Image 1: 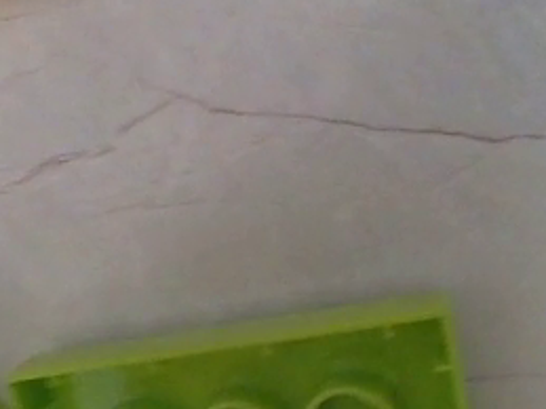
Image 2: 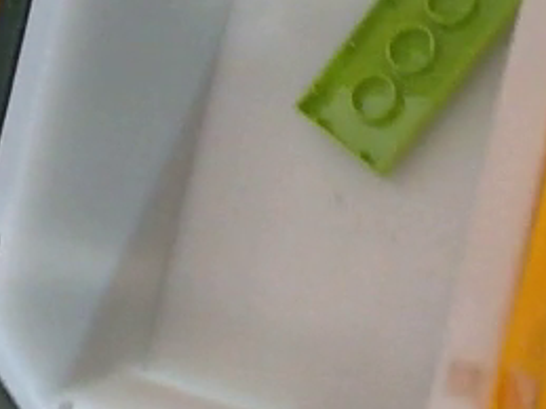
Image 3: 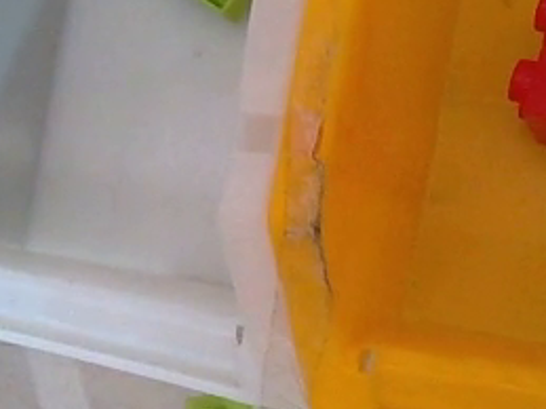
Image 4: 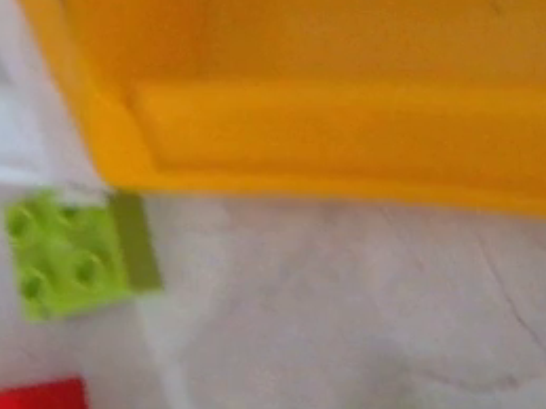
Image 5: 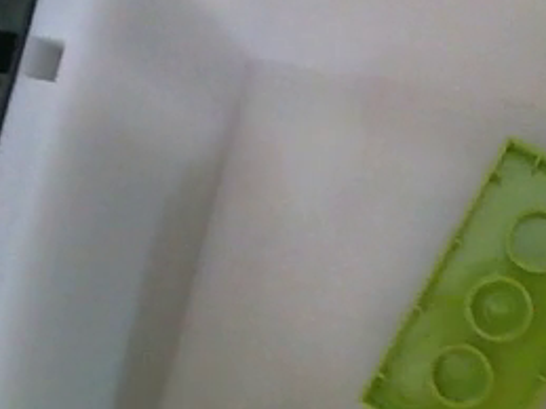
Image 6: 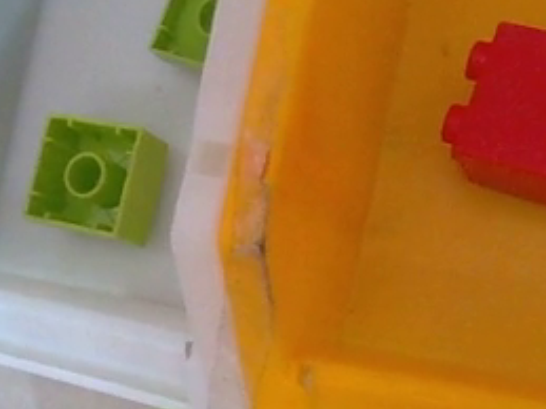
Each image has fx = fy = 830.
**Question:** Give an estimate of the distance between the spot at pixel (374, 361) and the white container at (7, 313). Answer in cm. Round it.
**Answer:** 10

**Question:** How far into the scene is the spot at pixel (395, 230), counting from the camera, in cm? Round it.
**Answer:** 22

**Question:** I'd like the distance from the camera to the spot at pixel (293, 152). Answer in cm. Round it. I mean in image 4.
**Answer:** 16

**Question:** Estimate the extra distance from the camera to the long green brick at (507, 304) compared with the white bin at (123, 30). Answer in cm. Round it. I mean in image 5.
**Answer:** 3

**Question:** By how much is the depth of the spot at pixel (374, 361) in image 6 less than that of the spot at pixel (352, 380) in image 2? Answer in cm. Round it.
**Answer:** 5

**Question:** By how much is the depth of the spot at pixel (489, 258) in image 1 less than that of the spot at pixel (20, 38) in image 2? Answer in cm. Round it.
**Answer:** 8

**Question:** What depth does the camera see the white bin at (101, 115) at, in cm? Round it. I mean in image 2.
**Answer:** 21

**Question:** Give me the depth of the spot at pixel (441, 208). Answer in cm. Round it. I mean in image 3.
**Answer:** 21

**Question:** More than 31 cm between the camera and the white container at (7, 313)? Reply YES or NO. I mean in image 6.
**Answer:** NO.

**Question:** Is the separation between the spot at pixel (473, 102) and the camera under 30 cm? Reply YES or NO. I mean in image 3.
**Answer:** YES.

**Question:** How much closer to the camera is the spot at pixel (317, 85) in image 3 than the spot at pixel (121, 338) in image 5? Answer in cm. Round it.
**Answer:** 3

